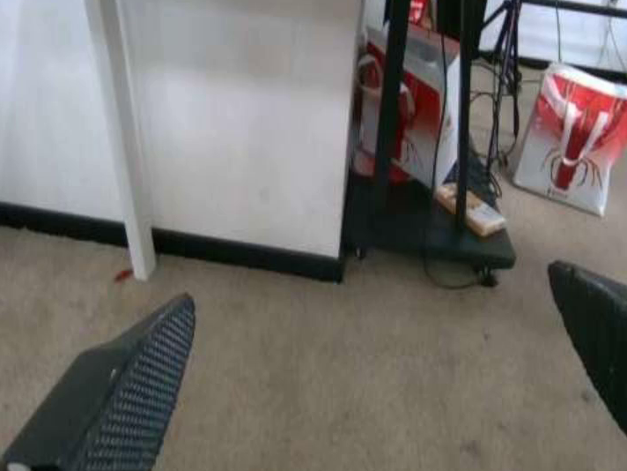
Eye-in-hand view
depth reading for the spot at pixel (528,250)	114 cm
the spot at pixel (612,187) compared to the spot at pixel (499,253), nearer	The spot at pixel (499,253)
depth order the spot at pixel (609,367) vs the spot at pixel (410,151) - farther	The spot at pixel (410,151)
